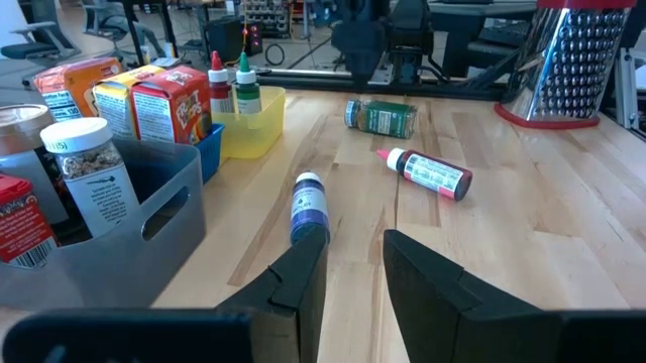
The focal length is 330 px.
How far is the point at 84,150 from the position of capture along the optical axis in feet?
0.86

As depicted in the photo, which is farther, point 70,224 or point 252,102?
point 252,102

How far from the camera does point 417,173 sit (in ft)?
1.31

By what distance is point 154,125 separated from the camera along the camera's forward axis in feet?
1.14

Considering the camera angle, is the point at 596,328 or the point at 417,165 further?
the point at 417,165

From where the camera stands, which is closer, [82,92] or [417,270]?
[417,270]

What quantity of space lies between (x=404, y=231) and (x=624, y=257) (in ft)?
0.69

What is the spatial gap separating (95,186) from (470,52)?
1.00 m

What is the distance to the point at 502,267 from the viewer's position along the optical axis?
12.06 inches

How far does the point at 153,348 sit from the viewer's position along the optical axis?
0.118 ft

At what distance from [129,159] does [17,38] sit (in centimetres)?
413.1

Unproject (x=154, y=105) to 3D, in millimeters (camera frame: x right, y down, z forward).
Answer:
(-177, -82, 336)

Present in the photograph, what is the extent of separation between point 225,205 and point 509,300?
1.175 ft

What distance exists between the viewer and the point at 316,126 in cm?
57.8

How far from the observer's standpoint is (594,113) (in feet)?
1.98

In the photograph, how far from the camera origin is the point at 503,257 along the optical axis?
0.32 metres

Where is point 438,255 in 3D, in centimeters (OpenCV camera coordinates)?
(2.9, 1.8, 8.3)

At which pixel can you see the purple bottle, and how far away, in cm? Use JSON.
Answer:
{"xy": [308, 208], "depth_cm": 29.3}
